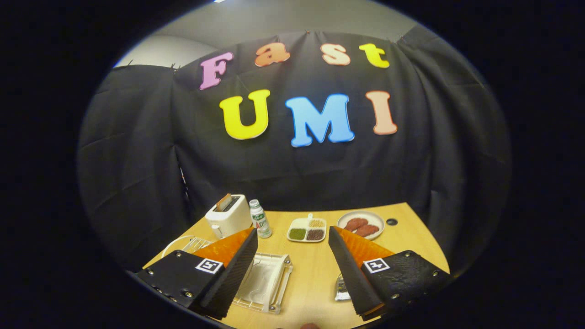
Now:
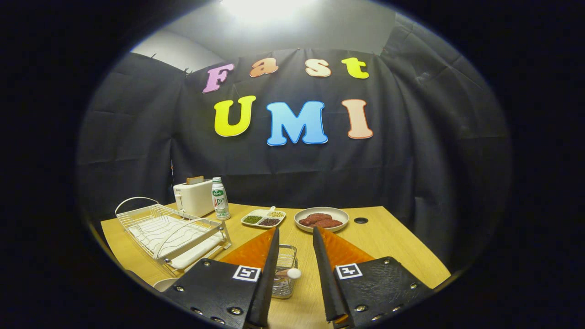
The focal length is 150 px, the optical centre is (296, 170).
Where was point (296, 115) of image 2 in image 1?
[320, 111]
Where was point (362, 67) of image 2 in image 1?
[381, 55]
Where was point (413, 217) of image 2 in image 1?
[428, 207]
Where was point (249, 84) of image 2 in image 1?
[257, 76]
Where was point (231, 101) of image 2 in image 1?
[240, 98]
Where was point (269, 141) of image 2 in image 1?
[294, 142]
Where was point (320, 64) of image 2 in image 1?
[337, 50]
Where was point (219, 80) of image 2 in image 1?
[218, 73]
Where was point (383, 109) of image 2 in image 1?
[405, 104]
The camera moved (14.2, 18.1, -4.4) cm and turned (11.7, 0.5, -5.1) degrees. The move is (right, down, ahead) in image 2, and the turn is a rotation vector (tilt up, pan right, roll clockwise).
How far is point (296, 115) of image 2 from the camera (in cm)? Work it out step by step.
In image 1: (320, 111)
Lens distortion: too large to triangulate
Depth ≈ 83.1 cm
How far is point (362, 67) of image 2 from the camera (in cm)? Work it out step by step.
In image 1: (381, 55)
Lens distortion: too large to triangulate
Depth ≈ 78.2 cm
